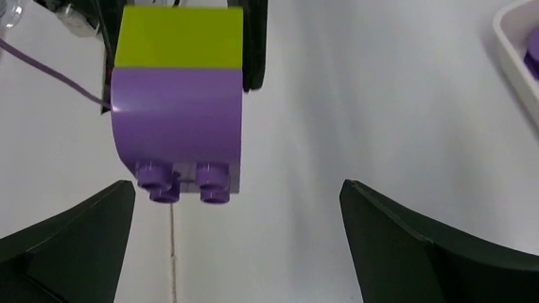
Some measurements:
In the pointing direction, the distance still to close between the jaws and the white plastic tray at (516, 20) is 0.170 m.
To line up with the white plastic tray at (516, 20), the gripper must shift right.
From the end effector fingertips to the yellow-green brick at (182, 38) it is 0.074 m.
